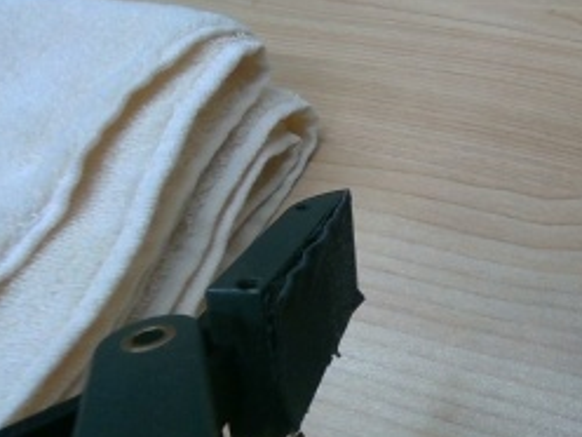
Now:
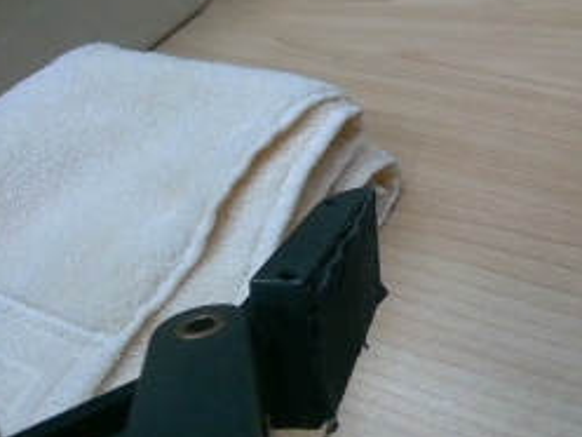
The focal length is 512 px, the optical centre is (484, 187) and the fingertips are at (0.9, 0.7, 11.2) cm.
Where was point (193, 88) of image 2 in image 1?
[60, 23]
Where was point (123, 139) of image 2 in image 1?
out of view
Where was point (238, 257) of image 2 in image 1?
[111, 213]
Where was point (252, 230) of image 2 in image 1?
[128, 181]
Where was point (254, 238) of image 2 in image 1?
[130, 190]
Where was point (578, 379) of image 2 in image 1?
[510, 331]
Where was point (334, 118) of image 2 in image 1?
[229, 53]
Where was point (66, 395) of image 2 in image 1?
out of view
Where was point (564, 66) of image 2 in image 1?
[500, 3]
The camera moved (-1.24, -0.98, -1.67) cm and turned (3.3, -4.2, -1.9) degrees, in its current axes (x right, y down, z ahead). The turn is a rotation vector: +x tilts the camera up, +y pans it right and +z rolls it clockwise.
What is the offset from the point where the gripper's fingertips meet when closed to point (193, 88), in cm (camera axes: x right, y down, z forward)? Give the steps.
Same point in image 1: (60, 23)
Lens distortion: small
With the camera's turn undone = (60, 23) rotated by (-3.3, 4.2, 1.9) degrees = (131, 51)
Parallax in x = 131 - 193 = -62 px
Pixels from centre = 131 - 484 = -353 px
Depth = (focal length * move right - pixels from centre * move ahead) / parallax = (512 * (-1.24) - (-353) * (-1.67)) / (-62) = (-634.88 - 589.51) / (-62) = -1224.39 / (-62) = 19.7 cm
Right of the camera = (x - centre x) * depth / focal length = (193 - 484) * 19.7 / 512 = -11.2 cm
Down from the camera = (y - centre y) * depth / focal length = (88 - 187) * 19.7 / 512 = -3.8 cm
From the fingertips = (right, down, depth) - fingertips = (-11.2, -3.8, 19.7) - (0.9, 0.7, 11.2) = (-12.1, -4.5, 8.5) cm
If I closed now, would that point be between the fingertips? no
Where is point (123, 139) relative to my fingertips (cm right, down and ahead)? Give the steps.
Same point in image 1: out of view, so can't triangulate
Depth ≈ 18.6 cm
Right of the camera ≈ -13.3 cm
Down from the camera ≈ -1.7 cm
From the fingertips = (right, down, depth) - fingertips = (-13.3, -1.7, 18.6) - (0.9, 0.7, 11.2) = (-14.2, -2.4, 7.4) cm
If I closed now, would that point be between the fingertips? no
